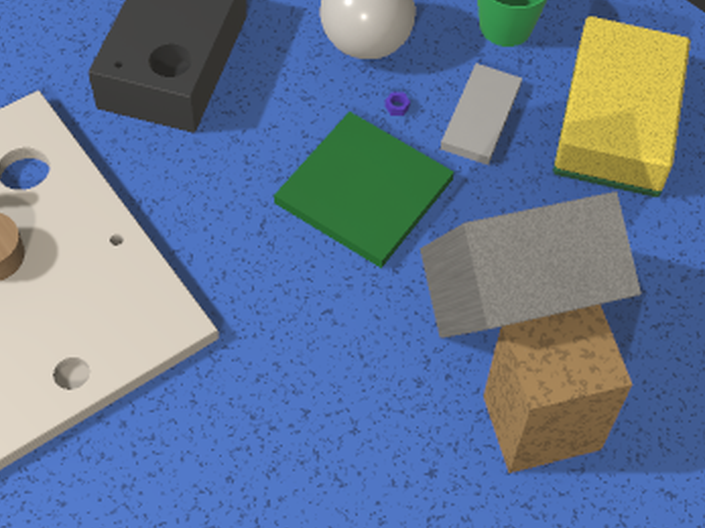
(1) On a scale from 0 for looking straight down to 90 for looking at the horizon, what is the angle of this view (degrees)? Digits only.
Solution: 31
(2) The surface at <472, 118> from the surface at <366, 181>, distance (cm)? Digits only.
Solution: 7.9
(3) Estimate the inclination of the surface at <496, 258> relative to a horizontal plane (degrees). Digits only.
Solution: 26
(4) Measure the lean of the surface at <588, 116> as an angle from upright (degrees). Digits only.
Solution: 90
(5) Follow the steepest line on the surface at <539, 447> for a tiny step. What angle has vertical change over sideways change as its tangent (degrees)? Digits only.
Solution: 90
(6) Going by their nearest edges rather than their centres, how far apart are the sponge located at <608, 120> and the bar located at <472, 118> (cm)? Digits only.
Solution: 3.0
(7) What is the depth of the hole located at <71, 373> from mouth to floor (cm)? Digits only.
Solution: 0.7
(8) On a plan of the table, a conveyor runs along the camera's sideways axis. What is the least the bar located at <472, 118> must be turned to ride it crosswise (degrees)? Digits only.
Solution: 19
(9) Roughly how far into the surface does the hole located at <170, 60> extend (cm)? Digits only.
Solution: 1.3
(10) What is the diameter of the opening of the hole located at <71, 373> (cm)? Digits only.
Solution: 1.8
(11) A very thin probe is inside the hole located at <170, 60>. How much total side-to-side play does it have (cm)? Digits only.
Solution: 2.4
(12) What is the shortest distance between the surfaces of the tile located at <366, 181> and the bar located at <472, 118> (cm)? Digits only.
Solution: 1.4
